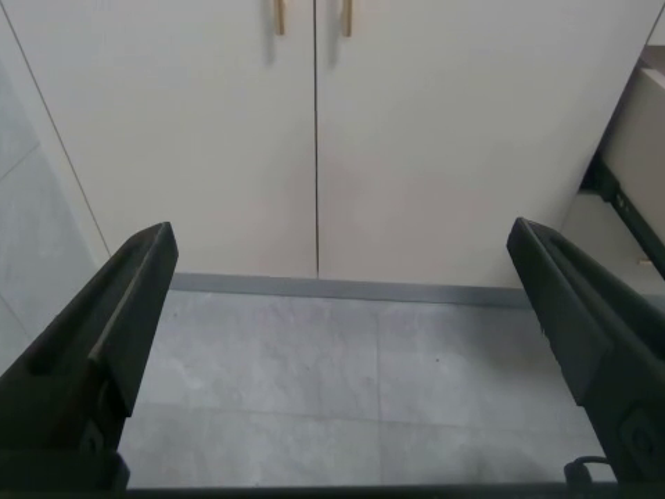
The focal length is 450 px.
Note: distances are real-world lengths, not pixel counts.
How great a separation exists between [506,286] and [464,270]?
0.099m

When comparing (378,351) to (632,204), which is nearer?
(632,204)

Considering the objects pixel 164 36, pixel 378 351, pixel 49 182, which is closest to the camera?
pixel 164 36

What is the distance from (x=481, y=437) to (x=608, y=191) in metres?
0.464

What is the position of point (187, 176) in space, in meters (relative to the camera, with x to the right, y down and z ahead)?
(-0.245, -0.123, 0.754)

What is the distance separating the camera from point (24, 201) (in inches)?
26.73

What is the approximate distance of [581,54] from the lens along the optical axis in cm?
59.9

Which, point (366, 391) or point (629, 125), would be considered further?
point (366, 391)

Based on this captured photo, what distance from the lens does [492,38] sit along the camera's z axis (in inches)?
23.13

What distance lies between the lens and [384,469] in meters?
0.764

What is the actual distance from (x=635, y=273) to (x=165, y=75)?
2.938ft

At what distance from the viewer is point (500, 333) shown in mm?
970

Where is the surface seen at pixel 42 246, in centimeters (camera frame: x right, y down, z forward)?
(-48.6, -0.6, 72.8)

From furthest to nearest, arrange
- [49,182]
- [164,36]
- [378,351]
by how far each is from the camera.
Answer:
[378,351] → [49,182] → [164,36]

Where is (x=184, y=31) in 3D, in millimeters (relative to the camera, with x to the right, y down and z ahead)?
(-196, -291, 591)

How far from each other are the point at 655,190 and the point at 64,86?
833 millimetres

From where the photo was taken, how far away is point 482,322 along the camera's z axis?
0.991m

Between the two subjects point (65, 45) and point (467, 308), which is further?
point (467, 308)

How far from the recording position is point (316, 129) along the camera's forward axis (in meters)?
0.689

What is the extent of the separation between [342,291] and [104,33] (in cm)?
67.0

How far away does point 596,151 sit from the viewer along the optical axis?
2.389ft

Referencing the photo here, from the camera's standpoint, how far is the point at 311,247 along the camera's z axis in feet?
2.836

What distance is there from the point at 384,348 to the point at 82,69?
729 millimetres
